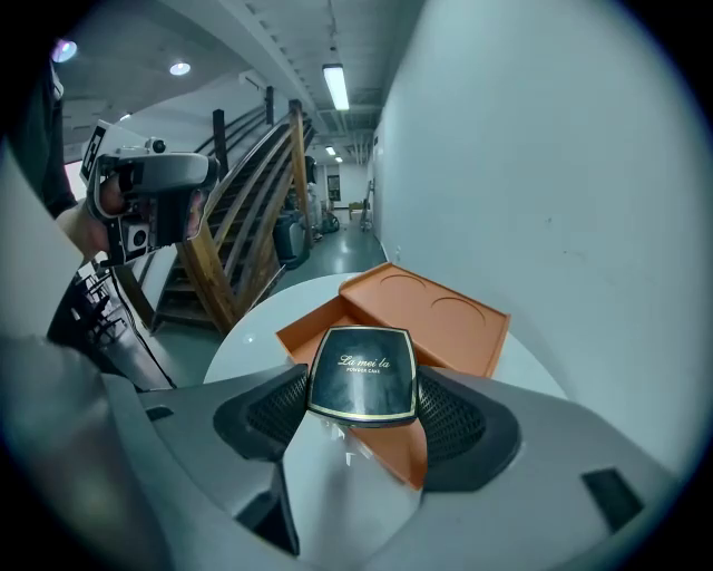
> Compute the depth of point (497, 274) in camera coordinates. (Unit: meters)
Maybe 0.358 meters.
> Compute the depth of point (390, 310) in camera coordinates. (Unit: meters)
Maybe 0.241 meters.
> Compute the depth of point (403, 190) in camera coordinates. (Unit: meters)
Maybe 1.235 meters.
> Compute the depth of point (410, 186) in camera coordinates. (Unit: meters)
Maybe 1.065 meters.
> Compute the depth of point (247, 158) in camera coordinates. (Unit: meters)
Maybe 1.039 meters.
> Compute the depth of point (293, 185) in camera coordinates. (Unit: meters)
Maybe 2.426 meters.
